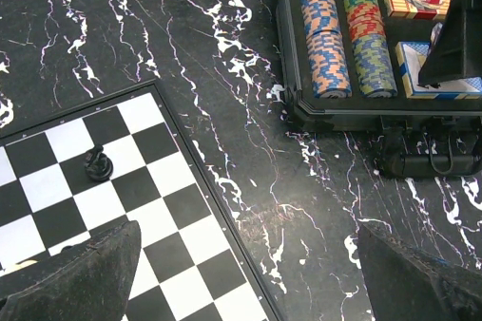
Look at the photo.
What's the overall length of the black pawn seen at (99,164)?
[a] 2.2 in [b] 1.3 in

[b]

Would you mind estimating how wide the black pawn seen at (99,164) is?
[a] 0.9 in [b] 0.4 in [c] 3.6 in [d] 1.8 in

[a]

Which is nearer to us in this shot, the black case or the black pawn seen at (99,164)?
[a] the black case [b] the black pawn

[b]

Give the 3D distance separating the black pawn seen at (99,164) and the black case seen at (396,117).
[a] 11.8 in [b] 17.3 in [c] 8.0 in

[a]

